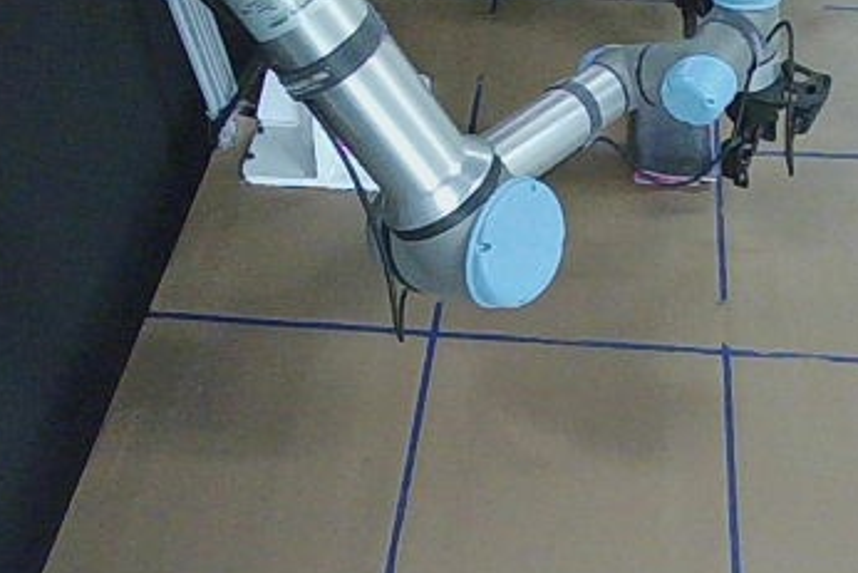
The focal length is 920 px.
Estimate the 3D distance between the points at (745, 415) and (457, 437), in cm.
37.1
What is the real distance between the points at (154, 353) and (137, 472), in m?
0.181
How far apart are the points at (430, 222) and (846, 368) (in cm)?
68.9
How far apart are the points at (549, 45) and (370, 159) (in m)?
0.985
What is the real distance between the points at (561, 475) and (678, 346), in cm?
25.5
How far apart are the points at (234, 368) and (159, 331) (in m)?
0.128
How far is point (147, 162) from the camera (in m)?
1.425
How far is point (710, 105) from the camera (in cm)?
101.9
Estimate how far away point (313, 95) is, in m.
0.694
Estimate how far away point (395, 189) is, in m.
0.757
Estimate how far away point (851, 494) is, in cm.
111.5
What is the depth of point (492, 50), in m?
1.618
